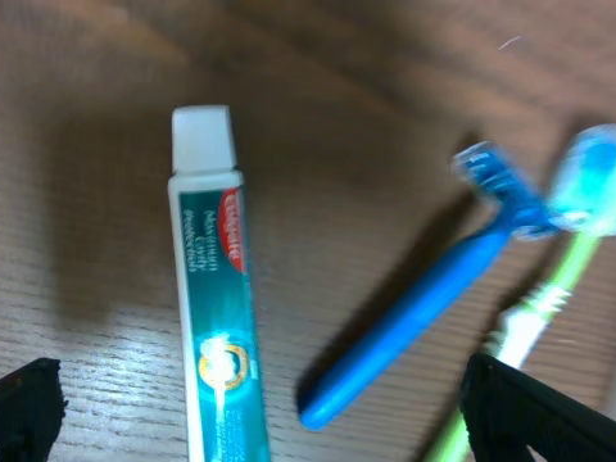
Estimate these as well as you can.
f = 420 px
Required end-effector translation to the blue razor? right 9.7 cm; up 1.2 cm; forward 6.4 cm
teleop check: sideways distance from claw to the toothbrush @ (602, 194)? right 12.2 cm
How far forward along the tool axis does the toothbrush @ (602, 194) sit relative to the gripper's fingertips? approximately 6.4 cm
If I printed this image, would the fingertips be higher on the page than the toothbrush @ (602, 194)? no
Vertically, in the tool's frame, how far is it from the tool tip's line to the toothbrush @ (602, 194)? up 2.1 cm
